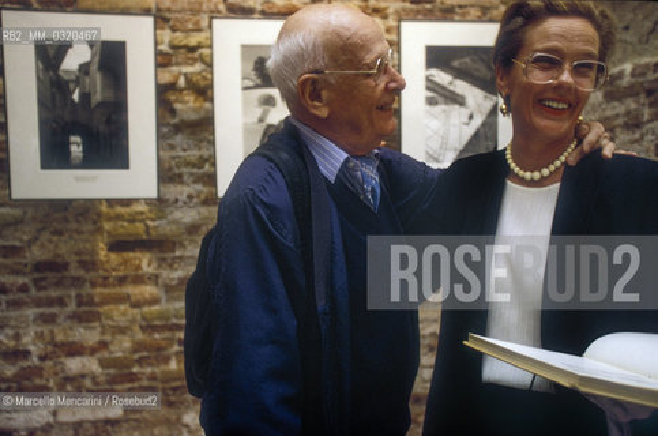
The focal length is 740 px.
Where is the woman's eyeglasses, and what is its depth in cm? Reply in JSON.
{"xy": [556, 67], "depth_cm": 109.8}
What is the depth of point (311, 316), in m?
1.08
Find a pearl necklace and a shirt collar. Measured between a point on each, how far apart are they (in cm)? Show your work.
Pearl necklace: pixel (540, 170), depth ≈ 113.1 cm
Shirt collar: pixel (324, 150), depth ≈ 115.7 cm
Gap across the image ≈ 33.3 cm
Depth gap = 115.7 - 113.1 = 2.6 cm
Total distance = √(gap across the image² + depth gap²) = √(33.3² + 2.6²) = 33.4 cm
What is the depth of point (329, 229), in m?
1.10
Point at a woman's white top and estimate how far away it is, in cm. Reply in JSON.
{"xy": [521, 278], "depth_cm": 114.9}
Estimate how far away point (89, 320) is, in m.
1.55
